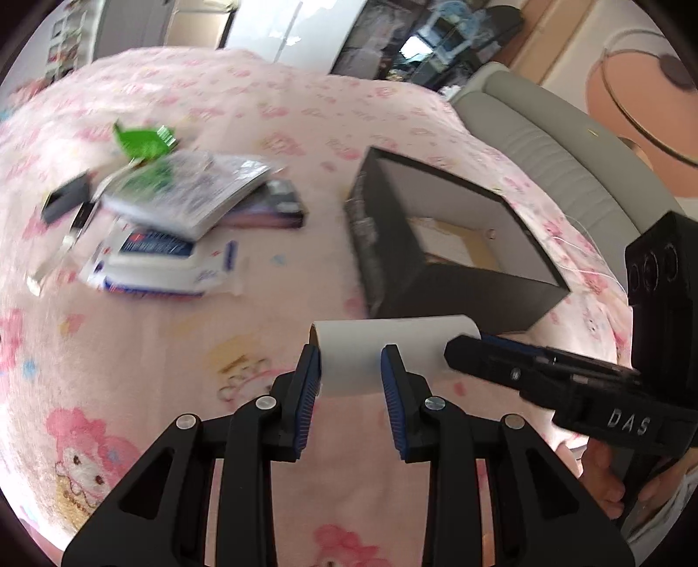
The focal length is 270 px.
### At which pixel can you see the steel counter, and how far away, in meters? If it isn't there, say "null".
null

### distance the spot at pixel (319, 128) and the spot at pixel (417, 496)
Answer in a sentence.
They're about 0.678 m apart.

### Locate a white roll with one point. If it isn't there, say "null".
(371, 353)

